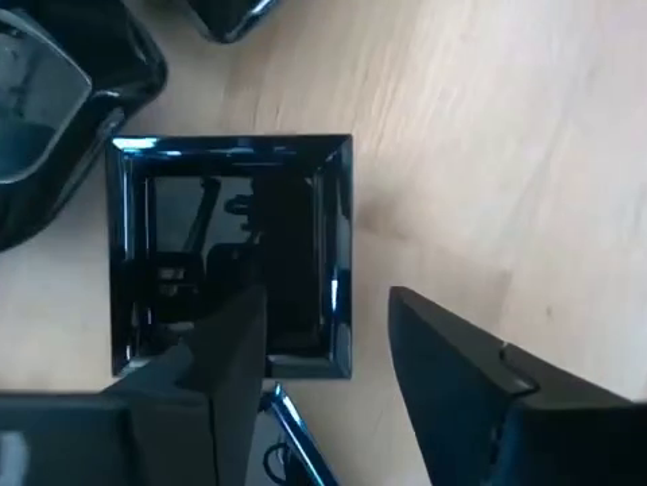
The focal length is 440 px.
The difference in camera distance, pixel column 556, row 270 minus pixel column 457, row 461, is 5.8 cm.
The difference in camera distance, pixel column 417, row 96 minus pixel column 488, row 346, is 5.2 cm.
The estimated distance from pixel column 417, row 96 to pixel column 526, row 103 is 3.2 cm.
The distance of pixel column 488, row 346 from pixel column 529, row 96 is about 8.6 cm.
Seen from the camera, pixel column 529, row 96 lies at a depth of 13.2 cm.
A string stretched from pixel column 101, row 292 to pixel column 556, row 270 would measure 13.2 cm.
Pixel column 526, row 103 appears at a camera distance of 13.2 cm.
